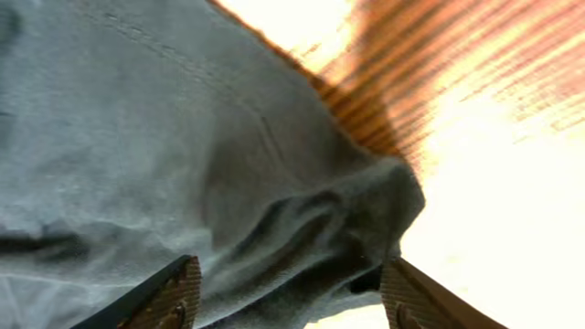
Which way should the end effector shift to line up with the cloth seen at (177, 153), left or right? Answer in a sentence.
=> With respect to the fingers, the cloth seen at (177, 153) is located on the left.
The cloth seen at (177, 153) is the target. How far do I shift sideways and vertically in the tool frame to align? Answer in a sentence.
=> The sideways and vertical offset from the gripper's axis to the cloth seen at (177, 153) is 39 millimetres to the left and 32 millimetres up.
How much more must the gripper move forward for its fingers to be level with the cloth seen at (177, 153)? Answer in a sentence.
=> The approach depth from the fingertips to the cloth seen at (177, 153) is about 22 millimetres.
